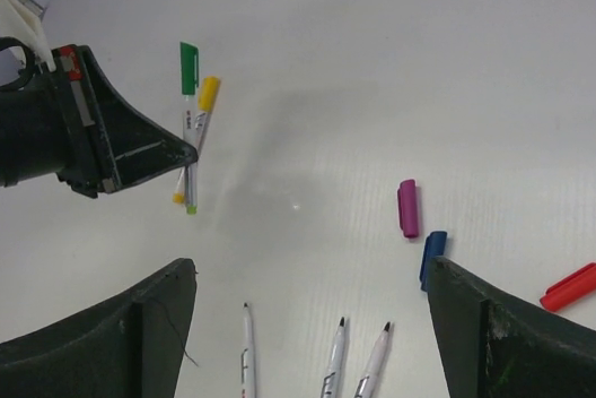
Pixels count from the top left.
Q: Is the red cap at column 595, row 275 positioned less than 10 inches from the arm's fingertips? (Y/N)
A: Y.
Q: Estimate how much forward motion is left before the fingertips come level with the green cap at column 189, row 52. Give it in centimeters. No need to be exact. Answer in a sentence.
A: Along the tool axis, the green cap at column 189, row 52 sits beyond the tool tip by 25 centimeters.
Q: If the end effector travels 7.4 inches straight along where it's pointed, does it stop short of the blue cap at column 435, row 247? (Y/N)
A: N.
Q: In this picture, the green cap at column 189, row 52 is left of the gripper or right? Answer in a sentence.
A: The green cap at column 189, row 52 lies to the gripper's left.
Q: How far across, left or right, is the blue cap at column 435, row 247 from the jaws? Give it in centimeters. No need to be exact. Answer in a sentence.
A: The lateral move that lines the hand up with the blue cap at column 435, row 247 is 8 centimeters to the right.
